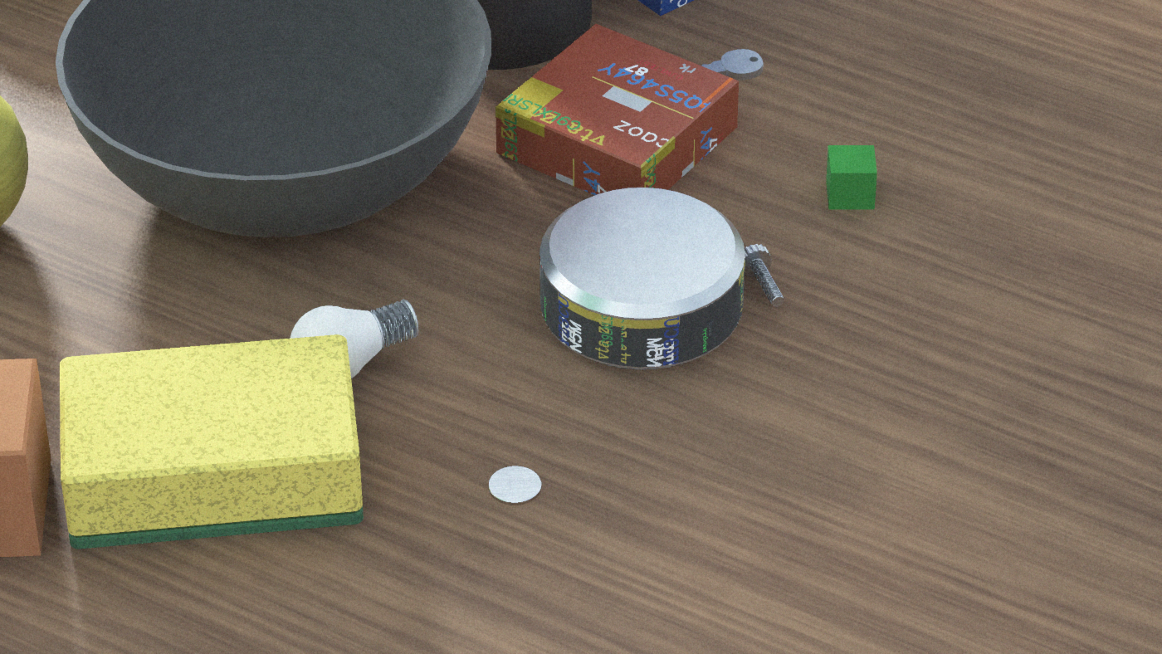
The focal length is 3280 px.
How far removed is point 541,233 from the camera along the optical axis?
1416mm

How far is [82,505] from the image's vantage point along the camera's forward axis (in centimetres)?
125.2

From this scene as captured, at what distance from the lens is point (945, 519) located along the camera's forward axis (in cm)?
127.9

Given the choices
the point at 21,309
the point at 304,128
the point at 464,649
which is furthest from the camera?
the point at 304,128

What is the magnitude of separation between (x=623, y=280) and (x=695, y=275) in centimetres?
2.9

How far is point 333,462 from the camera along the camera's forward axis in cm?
125.4

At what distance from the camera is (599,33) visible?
1482 millimetres

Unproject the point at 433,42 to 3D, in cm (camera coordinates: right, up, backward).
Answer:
(-6.6, 12.7, -145.8)

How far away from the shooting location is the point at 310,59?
1.485m

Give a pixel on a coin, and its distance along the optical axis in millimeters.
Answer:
(515,485), 1291 millimeters

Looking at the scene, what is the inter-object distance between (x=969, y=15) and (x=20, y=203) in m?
0.450

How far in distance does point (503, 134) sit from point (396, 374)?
15.3cm

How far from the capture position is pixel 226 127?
1.467 m

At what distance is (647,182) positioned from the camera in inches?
55.82

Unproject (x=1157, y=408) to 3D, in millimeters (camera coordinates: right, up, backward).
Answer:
(234, -33, -1328)

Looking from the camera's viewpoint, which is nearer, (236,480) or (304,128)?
(236,480)

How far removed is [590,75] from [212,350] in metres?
0.250

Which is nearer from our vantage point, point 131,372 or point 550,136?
point 131,372

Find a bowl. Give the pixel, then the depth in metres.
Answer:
(273, 103), 1.478 metres
